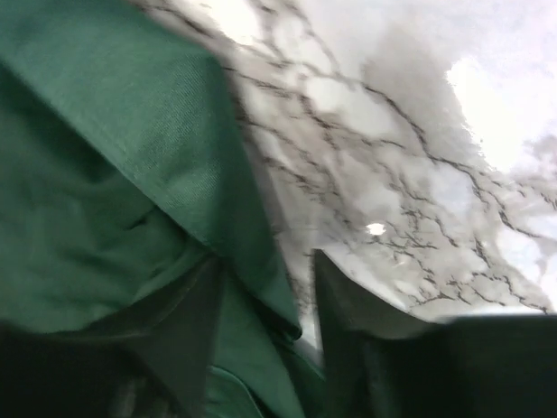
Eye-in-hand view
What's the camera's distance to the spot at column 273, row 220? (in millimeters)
157 mm
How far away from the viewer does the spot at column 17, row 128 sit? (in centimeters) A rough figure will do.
14 cm
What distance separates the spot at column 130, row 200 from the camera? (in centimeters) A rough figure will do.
16 cm
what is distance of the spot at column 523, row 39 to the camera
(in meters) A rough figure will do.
0.10 m
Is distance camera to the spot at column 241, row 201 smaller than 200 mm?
yes
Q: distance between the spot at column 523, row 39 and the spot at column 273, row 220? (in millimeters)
106 mm
